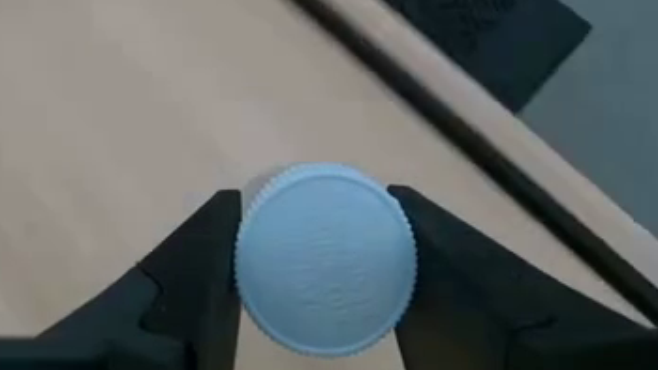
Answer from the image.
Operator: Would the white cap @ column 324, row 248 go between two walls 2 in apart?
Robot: yes
